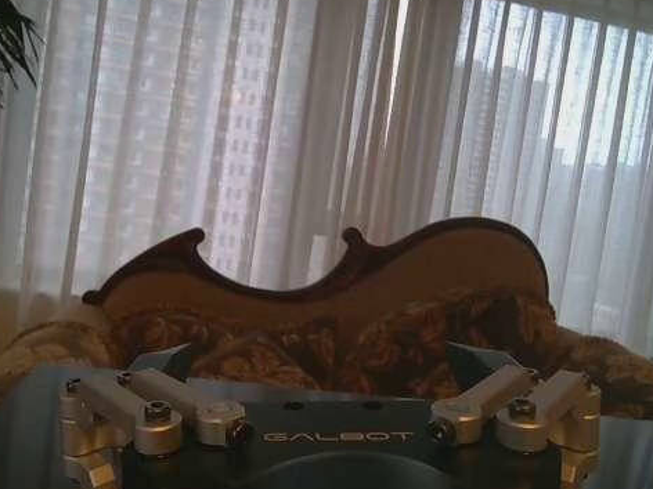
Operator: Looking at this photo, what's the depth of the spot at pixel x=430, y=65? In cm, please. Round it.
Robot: 262
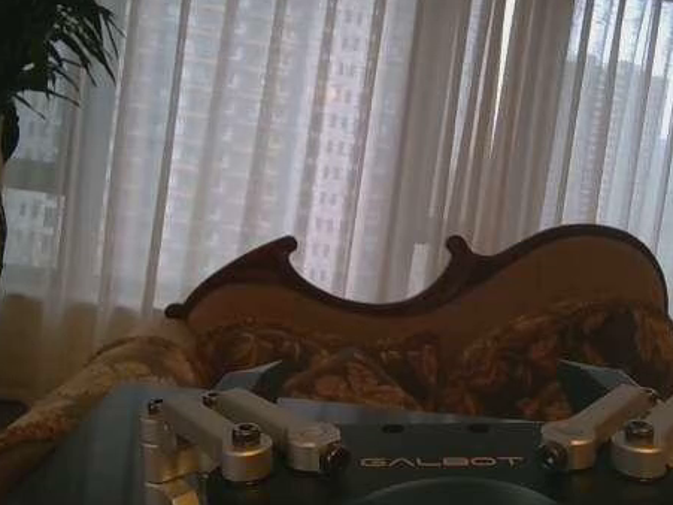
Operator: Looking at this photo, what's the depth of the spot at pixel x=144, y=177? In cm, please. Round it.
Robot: 243
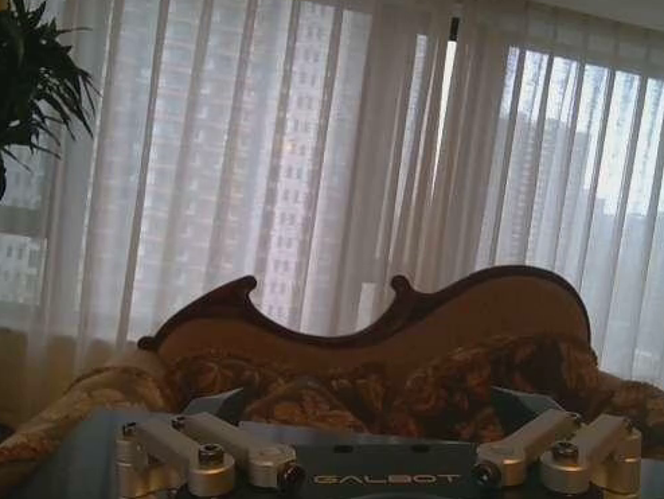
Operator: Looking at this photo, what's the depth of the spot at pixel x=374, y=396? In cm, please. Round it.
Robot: 170
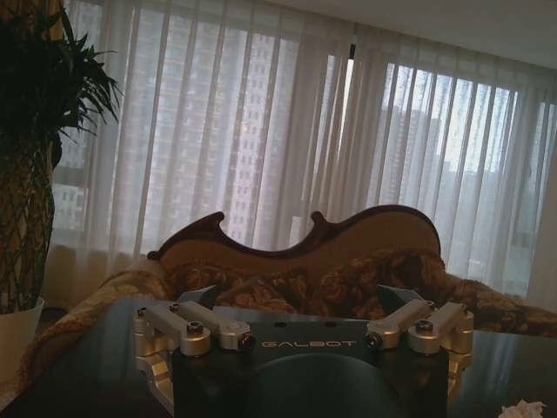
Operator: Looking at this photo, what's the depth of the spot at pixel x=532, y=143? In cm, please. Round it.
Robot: 283
